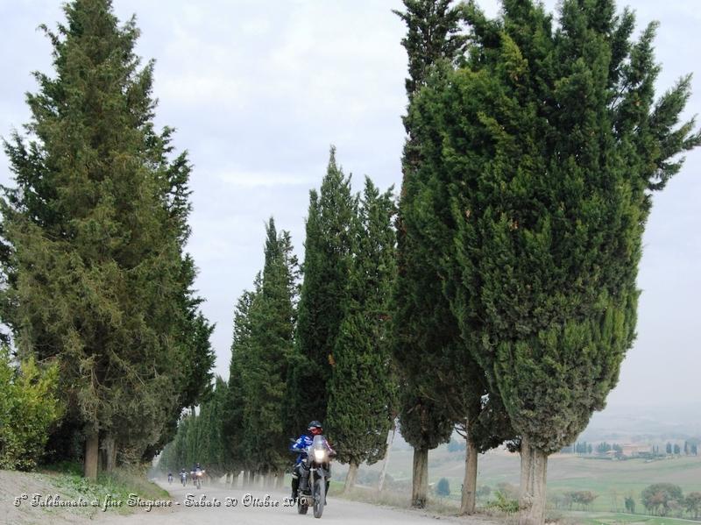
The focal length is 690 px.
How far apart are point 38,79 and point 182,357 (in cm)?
887

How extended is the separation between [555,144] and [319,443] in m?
7.80

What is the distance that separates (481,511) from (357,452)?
37.4 feet

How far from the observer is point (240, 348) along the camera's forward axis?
2119 inches

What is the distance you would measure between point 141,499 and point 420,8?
59.9 ft

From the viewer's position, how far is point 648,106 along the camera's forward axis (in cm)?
1380

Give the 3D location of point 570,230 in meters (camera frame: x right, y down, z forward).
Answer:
(4.16, -0.61, 13.15)

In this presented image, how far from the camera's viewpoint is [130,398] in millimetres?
17312

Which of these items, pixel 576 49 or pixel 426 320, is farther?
pixel 426 320

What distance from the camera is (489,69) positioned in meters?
14.7

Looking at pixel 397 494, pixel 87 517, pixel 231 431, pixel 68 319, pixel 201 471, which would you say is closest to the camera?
pixel 87 517

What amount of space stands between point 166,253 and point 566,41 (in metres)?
11.1

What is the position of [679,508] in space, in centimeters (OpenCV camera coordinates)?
(910, 681, 1922)

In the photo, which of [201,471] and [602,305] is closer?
[602,305]

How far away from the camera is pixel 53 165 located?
701 inches

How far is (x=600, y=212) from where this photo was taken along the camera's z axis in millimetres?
12938

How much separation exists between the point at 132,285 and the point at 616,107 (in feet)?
39.3

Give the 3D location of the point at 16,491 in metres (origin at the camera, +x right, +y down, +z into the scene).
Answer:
(-5.26, 3.60, 10.92)

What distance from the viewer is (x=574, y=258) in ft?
42.9

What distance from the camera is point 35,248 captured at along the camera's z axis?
16.5m

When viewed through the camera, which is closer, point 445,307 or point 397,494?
point 445,307

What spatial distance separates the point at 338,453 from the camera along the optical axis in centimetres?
2898

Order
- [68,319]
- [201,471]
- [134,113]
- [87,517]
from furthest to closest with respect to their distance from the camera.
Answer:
[201,471]
[134,113]
[68,319]
[87,517]
